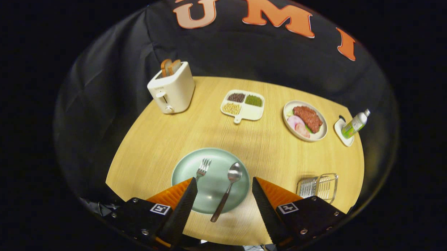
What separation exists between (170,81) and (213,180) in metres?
0.367

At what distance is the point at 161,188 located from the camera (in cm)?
26.8

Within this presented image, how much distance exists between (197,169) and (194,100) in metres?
0.343

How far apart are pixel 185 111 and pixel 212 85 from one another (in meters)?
0.222

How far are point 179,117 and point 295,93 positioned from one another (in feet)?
1.888

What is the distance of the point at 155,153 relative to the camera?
1.136 feet

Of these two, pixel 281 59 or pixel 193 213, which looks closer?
pixel 193 213

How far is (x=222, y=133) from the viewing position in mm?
387

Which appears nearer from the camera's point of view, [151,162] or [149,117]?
[151,162]

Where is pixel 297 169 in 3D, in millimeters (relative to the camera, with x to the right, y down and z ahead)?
(221, 149, 279)

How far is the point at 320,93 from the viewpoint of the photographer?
0.524 metres

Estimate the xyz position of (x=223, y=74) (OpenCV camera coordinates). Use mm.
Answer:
(0, -378, 706)

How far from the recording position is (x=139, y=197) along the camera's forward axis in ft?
0.784

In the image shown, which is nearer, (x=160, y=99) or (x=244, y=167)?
(x=244, y=167)

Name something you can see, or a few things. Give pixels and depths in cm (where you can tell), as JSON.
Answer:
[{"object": "white toaster", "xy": [171, 91], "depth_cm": 36.0}, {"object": "small dish", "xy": [347, 141]}, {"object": "wooden counter", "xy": [207, 130], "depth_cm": 39.6}, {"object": "wire cutlery holder", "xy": [318, 185]}, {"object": "bottle", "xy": [355, 124]}, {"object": "fork", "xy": [203, 167], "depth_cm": 30.2}]

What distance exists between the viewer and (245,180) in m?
0.266

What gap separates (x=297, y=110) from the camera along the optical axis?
0.396 m

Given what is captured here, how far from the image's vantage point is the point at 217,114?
1.441 ft
